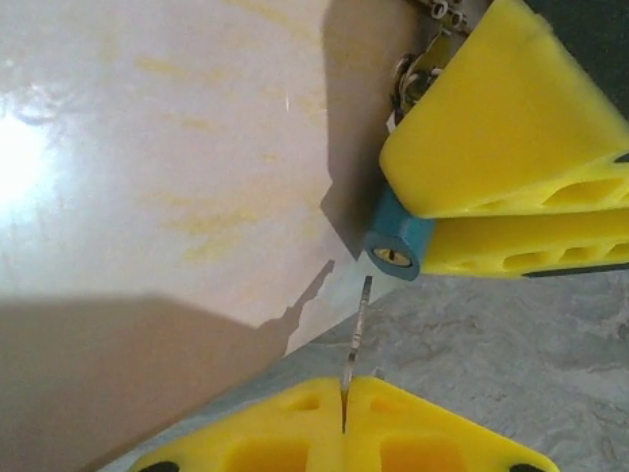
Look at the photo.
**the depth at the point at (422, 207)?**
The depth is 9.4 cm.

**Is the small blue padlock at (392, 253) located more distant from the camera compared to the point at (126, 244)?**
Yes.

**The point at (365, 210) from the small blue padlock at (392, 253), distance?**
Around 1.1 cm.

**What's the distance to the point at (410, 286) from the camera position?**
Maybe 33.4 cm.

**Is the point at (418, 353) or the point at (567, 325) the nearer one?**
The point at (418, 353), it seems.

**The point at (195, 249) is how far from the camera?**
Somewhere near 7.1 cm.

